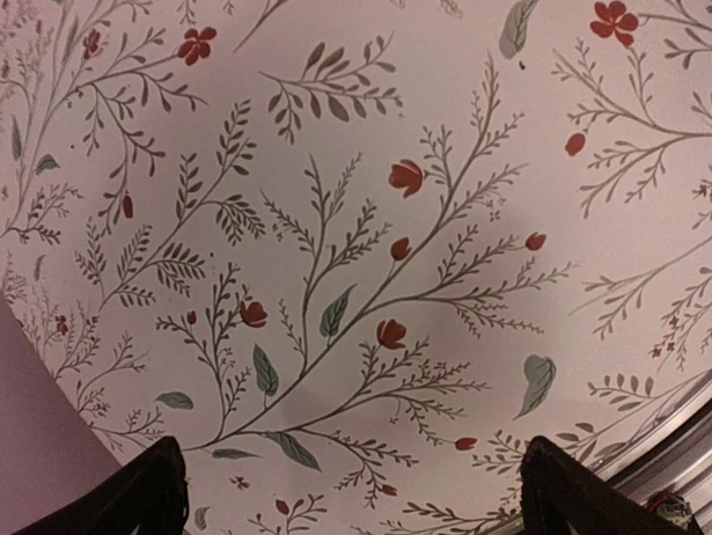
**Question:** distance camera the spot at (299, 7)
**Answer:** ~12.6 cm

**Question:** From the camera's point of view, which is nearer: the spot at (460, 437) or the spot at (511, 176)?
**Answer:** The spot at (511, 176)

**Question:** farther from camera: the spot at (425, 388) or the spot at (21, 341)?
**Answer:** The spot at (21, 341)

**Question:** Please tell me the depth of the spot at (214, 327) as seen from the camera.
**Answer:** ~16.3 cm

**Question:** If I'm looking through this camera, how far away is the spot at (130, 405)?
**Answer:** ~19.1 cm

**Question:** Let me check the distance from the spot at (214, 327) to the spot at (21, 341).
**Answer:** ~19.5 cm

